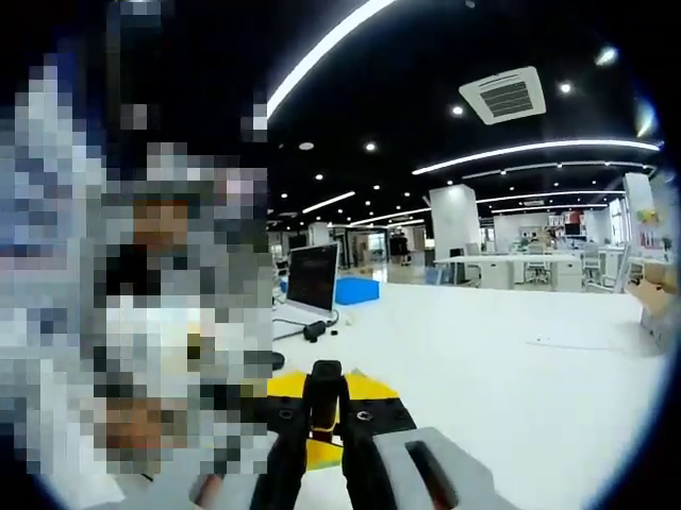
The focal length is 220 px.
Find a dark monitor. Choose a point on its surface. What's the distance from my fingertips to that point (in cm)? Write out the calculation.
Where the fingertips would meet: pixel (350, 358), depth ~ 12.8 cm
Dark monitor: pixel (313, 266), depth ~ 82.9 cm
Forward = object depth - fingertip depth = 82.9 - 12.8 = 70.1 cm
Right of the fingertips ~ -8.0 cm
Down from the fingertips ~ -5.8 cm
Distance = sqrt(forward**2 + right**2 + down**2) = sqrt(70.1**2 + (-8.0)**2 + (-5.8)**2) = 70.8 cm
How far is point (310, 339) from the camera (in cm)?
59.4
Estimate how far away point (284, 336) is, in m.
0.630
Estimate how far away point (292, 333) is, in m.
0.650
